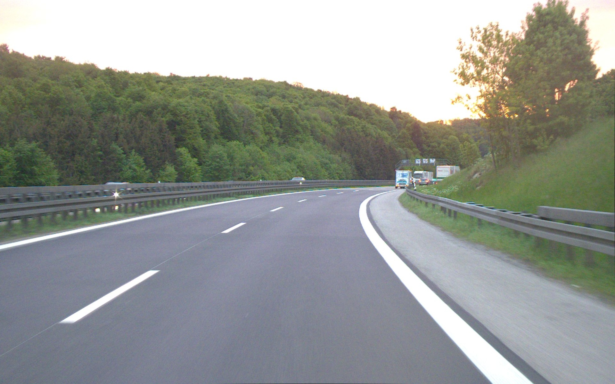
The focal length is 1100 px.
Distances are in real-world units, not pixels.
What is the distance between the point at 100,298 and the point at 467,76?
4388 centimetres

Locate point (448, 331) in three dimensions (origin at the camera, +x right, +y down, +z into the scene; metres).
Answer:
(1.44, 1.44, 11.07)

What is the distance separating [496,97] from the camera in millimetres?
54442

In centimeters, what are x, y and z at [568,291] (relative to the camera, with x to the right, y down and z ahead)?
(358, 139, 1493)

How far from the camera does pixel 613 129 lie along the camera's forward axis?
176ft

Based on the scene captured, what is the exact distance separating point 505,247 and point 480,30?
3545 cm

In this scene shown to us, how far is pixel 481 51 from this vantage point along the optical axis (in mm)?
56013

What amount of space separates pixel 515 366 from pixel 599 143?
138ft

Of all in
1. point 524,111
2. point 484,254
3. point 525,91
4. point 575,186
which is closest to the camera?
point 484,254

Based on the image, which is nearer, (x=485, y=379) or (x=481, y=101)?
(x=485, y=379)

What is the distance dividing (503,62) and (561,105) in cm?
631

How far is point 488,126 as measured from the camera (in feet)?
202

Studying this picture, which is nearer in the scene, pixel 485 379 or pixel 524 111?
pixel 485 379

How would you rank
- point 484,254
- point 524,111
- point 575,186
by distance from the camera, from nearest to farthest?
point 484,254 → point 575,186 → point 524,111

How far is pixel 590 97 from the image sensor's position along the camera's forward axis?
57.6 m

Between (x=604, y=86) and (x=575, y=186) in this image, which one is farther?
(x=604, y=86)

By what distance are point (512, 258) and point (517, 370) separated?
12.5m

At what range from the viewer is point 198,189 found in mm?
57953

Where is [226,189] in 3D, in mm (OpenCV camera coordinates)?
(-4672, 111, 64849)

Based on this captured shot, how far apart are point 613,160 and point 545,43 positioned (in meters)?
21.1

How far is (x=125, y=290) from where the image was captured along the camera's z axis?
14466 millimetres

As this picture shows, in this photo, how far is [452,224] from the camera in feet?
109

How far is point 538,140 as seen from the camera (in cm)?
5839
